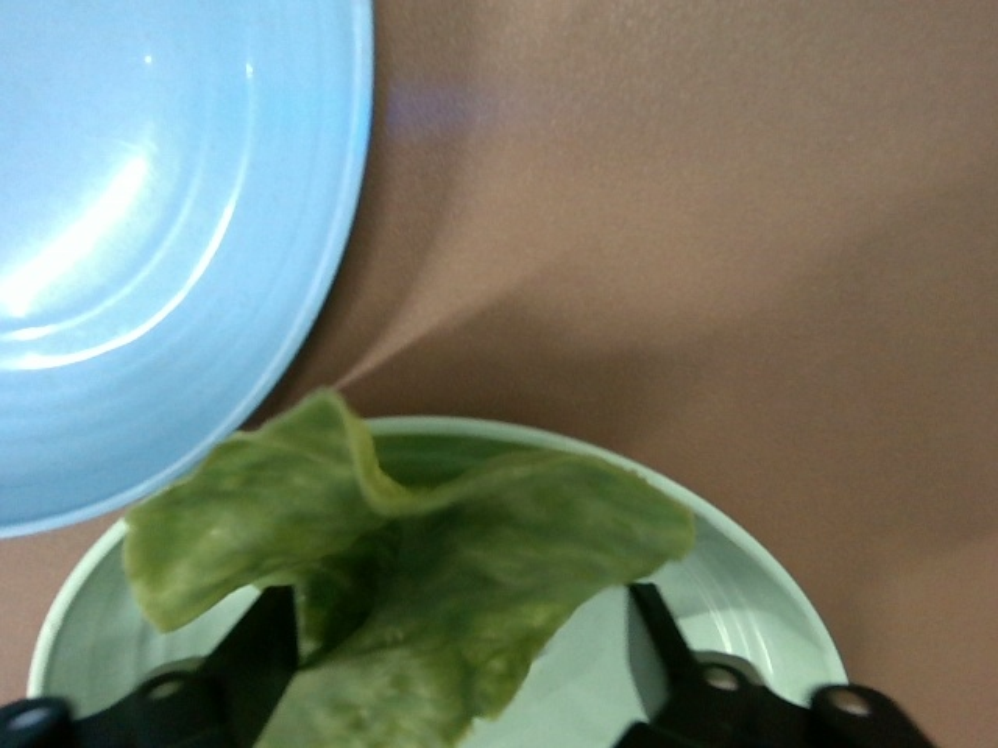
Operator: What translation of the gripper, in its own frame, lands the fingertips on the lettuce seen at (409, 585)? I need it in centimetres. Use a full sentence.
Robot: In gripper coordinates, the offset from the fingertips to the lettuce seen at (409, 585) is 0.9cm to the left, 2.0cm up and 3.5cm back.
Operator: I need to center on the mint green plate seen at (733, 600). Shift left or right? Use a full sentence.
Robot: For alignment with the mint green plate seen at (733, 600), the direction of travel is right.
